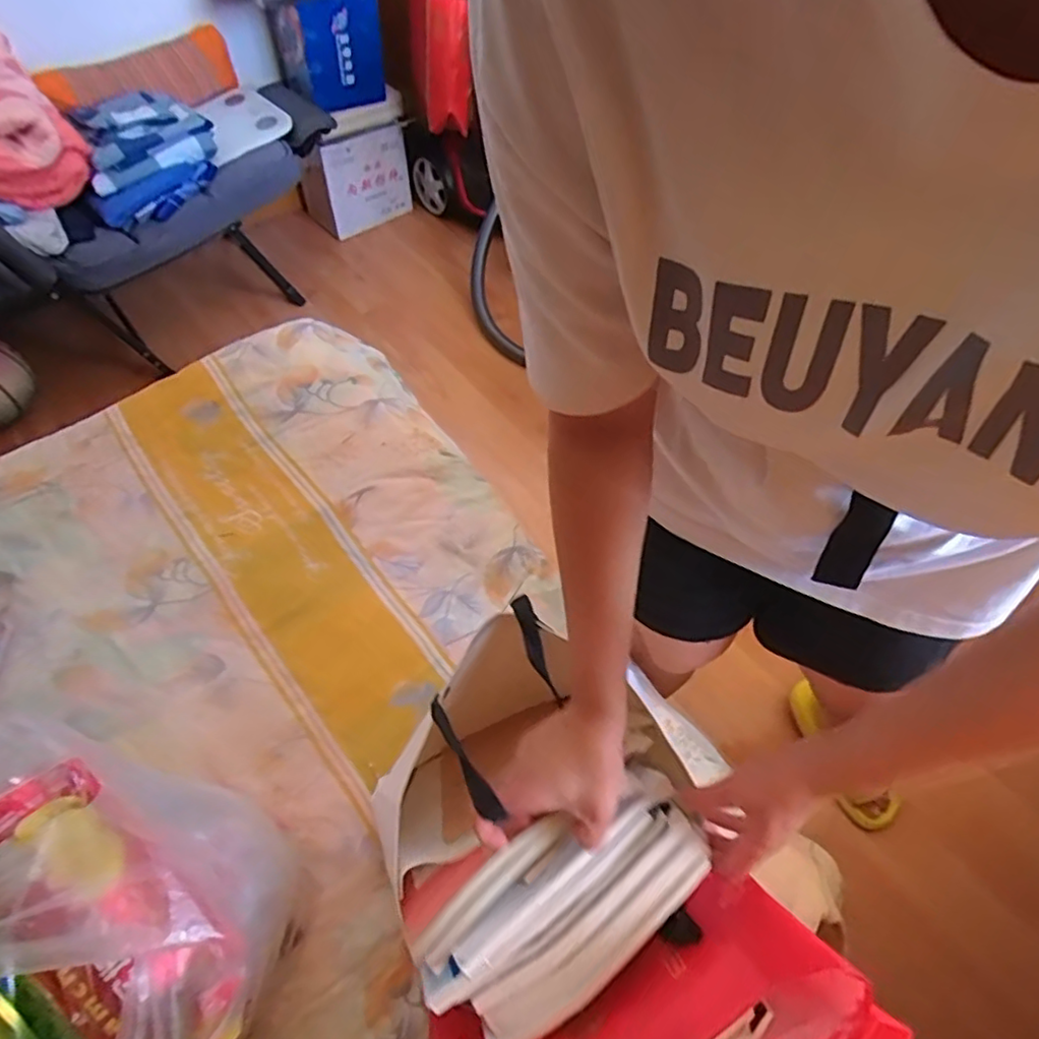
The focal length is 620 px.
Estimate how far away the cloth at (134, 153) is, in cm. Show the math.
Endpoints: (70, 120), (210, 120)
Actual size ≈ 32.7 cm
Apparent size = 210 - 70 = 140 px
Depth = focal length * actual size / apparent size = 620 * 32.7 / 140 = 144.8 cm
